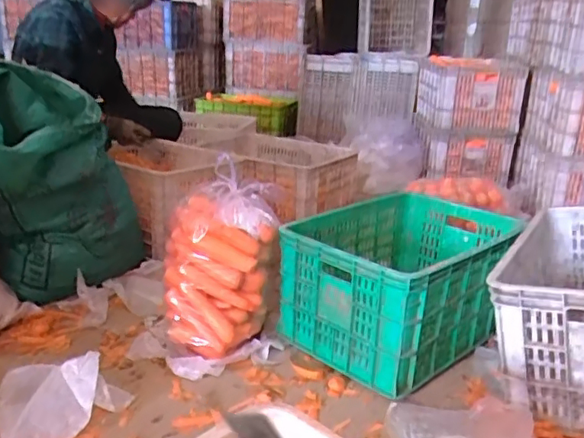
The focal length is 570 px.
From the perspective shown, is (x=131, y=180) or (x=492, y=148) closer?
(x=131, y=180)

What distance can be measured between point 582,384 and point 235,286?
0.646 metres

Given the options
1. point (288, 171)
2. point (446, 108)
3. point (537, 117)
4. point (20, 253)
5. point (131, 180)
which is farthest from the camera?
point (446, 108)

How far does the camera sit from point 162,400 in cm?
104.9

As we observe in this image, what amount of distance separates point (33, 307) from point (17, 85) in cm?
54.7

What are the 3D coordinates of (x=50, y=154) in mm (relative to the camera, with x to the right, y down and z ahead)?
(-567, -152, 1327)

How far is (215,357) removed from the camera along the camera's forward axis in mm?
1164

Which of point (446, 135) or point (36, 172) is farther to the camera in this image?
point (446, 135)

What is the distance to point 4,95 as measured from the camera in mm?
1389

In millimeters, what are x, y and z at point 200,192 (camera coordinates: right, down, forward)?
(-201, -58, 1249)

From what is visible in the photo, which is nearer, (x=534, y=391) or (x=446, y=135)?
(x=534, y=391)

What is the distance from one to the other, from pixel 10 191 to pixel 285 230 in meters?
0.595

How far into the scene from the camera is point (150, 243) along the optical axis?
1.637m

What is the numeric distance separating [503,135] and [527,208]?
1.167 feet

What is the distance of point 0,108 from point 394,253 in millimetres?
1077

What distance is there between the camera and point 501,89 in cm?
236.5

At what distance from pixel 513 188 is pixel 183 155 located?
129.1cm

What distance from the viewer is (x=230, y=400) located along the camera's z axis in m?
1.085

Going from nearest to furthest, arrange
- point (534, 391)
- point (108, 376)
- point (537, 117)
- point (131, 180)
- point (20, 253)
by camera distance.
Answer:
point (534, 391), point (108, 376), point (20, 253), point (131, 180), point (537, 117)

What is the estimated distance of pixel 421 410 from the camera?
1.061m

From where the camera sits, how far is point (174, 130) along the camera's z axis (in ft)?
7.558

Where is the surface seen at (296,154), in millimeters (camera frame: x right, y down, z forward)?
(19, -266, 2358)

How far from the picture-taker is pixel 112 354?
1.204 m
